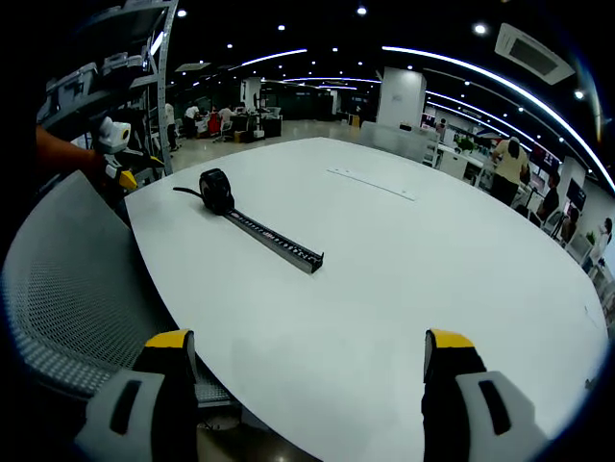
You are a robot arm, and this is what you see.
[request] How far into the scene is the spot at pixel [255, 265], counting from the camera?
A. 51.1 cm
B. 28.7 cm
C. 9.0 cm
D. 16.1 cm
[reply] B
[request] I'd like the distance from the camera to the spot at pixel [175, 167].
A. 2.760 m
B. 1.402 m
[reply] A
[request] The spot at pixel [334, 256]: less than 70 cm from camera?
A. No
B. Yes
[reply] B
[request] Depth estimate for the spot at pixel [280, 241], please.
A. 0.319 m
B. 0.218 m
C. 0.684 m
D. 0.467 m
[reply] A
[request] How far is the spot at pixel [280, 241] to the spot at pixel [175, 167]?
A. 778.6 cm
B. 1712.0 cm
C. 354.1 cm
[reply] C
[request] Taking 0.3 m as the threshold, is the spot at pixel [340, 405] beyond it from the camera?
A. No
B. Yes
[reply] A
